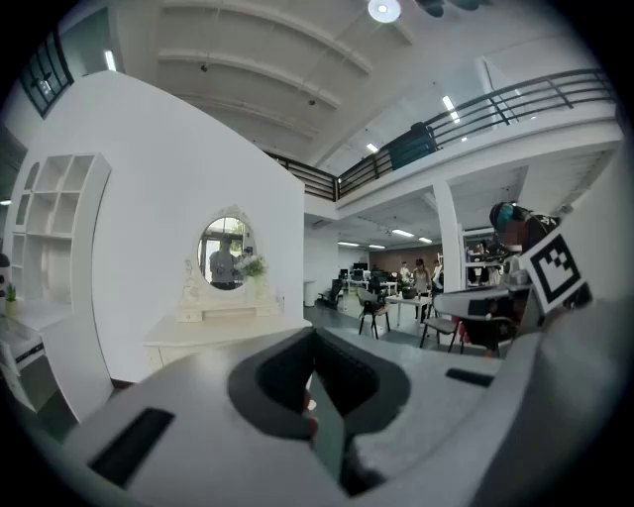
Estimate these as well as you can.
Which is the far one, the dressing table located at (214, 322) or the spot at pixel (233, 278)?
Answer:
spot at pixel (233, 278)
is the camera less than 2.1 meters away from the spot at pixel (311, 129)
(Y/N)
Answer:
N
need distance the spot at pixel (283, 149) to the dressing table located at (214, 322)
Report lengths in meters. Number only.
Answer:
6.08
